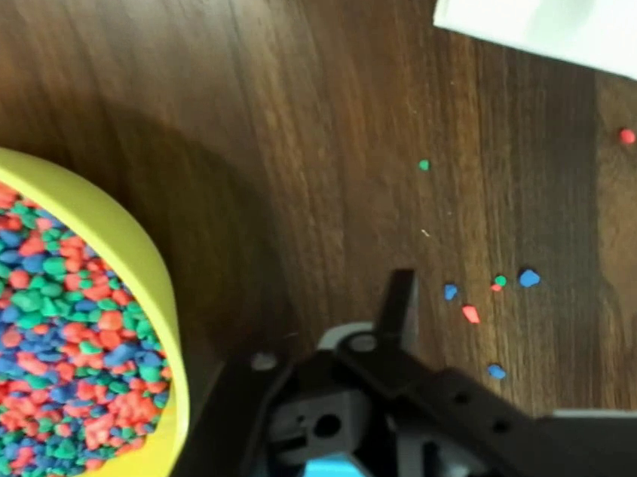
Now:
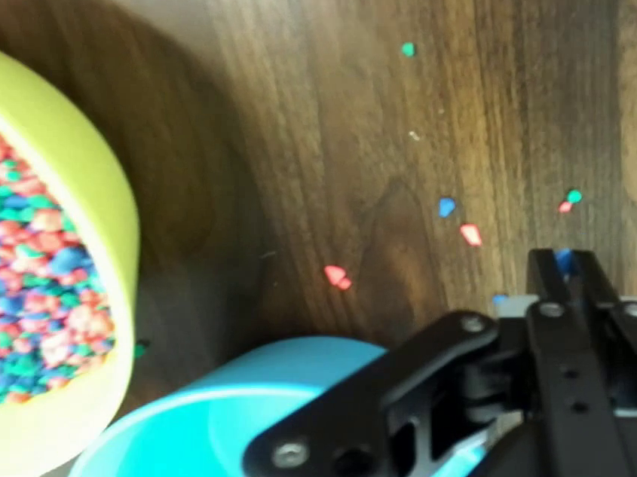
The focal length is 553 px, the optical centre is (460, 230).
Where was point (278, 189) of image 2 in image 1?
[304, 278]
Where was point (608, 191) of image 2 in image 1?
[587, 276]
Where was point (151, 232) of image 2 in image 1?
[183, 318]
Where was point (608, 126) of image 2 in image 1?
[587, 223]
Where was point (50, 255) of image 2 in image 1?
[108, 350]
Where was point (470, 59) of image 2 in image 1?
[475, 172]
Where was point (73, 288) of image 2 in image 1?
[122, 377]
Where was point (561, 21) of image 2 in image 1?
[550, 143]
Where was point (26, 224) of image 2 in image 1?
[92, 324]
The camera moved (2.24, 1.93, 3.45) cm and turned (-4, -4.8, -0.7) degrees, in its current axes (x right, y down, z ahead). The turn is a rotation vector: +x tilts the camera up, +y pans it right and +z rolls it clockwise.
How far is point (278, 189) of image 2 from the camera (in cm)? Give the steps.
Match in image 1: (304, 278)
Lens distortion: small
Corrected for the turn = (304, 278) rotated by (4, 4.8, 0.7) degrees = (353, 237)
Shift in x = 353 - 278 = 75 px
Pixels from centre = 353 - 460 = -107 px
Depth = (focal length * move right - pixels from centre * move ahead) / shift = (553 * 2.24 - (-107) * 3.45) / 75 = (1238.72 - (-369.15)) / 75 = 1607.87 / 75 = 21.4 cm
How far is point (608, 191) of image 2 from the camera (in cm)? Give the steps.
Match in image 1: (587, 276)
Lens distortion: small
Corrected for the turn = (587, 276) rotated by (4, 4.8, 0.7) degrees = (636, 240)
Shift in y = 240 - 191 = 49 px
Pixels from centre = 240 - 230 = 10 px
Depth = (focal length * move down - pixels from centre * move ahead) / shift = (553 * 1.93 - 10 * 3.45) / 49 = (1067.29 - 34.5) / 49 = 1032.79 / 49 = 21.1 cm
